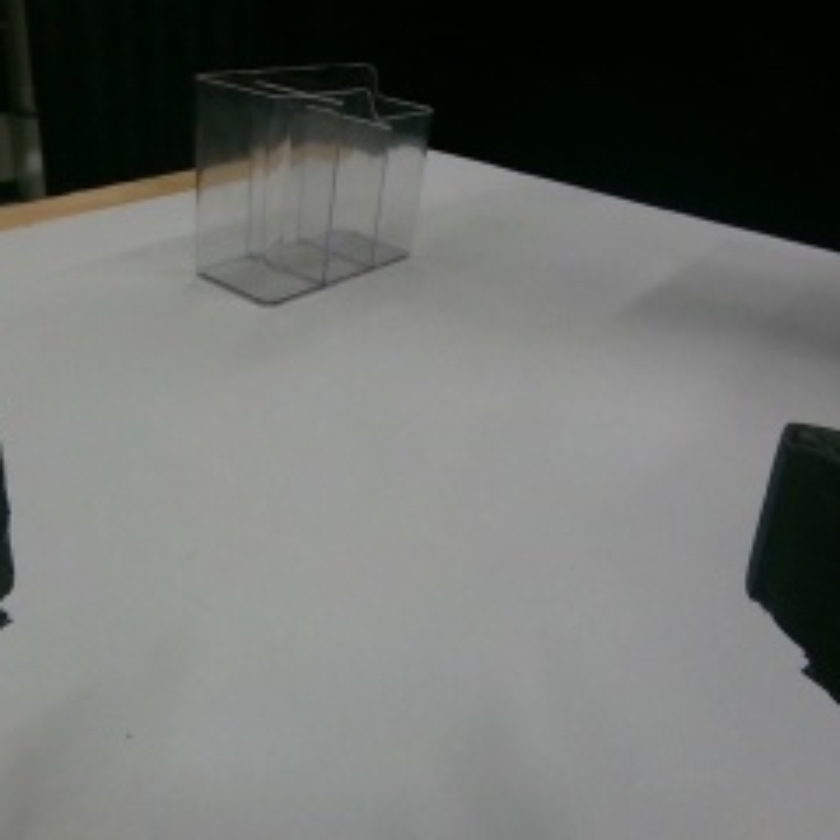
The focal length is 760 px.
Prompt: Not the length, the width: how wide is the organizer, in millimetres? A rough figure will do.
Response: 125

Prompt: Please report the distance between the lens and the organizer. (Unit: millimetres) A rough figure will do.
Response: 370

